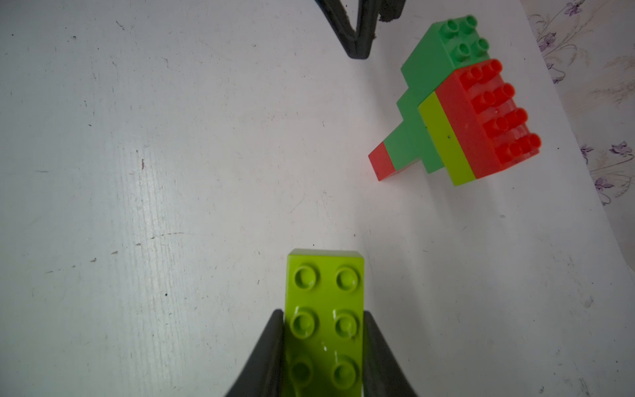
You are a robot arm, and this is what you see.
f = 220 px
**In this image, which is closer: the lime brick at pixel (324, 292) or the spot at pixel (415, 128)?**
The nearer one is the lime brick at pixel (324, 292).

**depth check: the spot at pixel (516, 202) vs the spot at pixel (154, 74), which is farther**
That's the spot at pixel (516, 202).

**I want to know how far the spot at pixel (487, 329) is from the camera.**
It's 10.1 inches away.

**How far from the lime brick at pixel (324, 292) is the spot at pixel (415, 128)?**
~6.0 inches

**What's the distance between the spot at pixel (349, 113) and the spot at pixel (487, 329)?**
~11.2 inches

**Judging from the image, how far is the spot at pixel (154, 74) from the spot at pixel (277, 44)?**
approx 5.5 inches

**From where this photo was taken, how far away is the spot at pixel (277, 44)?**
That's 10.7 inches.

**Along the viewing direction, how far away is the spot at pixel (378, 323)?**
The depth is 9.1 inches.

